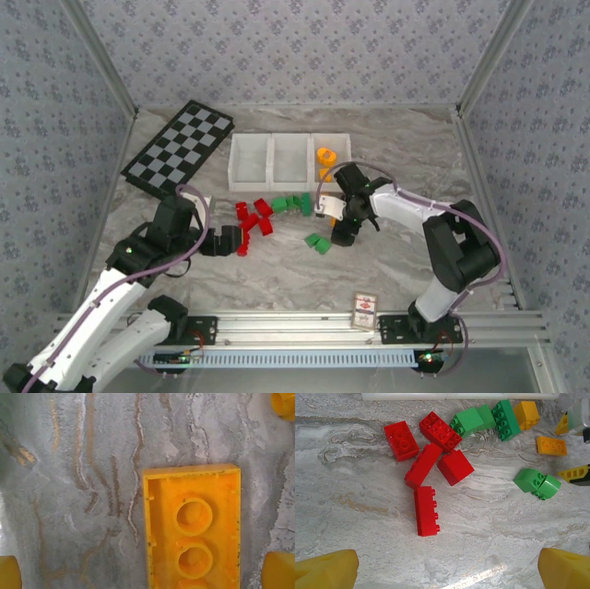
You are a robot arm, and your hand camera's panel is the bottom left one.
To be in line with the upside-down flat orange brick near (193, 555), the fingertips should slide 0.018 m to the right.
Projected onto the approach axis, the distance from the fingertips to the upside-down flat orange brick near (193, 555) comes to 0.009 m.
